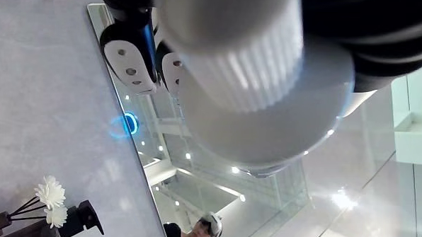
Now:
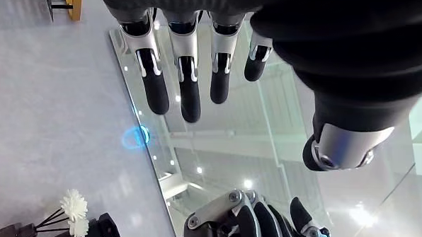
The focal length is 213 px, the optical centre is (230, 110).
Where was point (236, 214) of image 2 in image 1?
moved
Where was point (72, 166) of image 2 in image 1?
[49, 152]
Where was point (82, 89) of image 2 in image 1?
[57, 69]
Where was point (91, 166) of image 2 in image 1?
[70, 152]
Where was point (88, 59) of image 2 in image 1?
[64, 37]
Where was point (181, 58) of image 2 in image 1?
moved
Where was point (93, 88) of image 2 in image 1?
[69, 69]
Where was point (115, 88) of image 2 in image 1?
[94, 69]
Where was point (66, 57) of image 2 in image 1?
[39, 34]
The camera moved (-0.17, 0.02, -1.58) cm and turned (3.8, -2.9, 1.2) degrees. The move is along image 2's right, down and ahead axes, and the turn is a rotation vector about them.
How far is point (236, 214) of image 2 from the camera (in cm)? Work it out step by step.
Same point in image 1: it moved, so can't triangulate
Depth by eye ≈ 13.4 cm
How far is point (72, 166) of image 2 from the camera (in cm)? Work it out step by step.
Same point in image 1: (49, 152)
Lens distortion: small
Without the rotation = (49, 152) rotated by (-3.8, 2.9, -1.2) degrees = (65, 168)
Disparity in x = 65 − 72 = -7 px, too small to triangulate
Depth by eye ≈ 40.6 cm
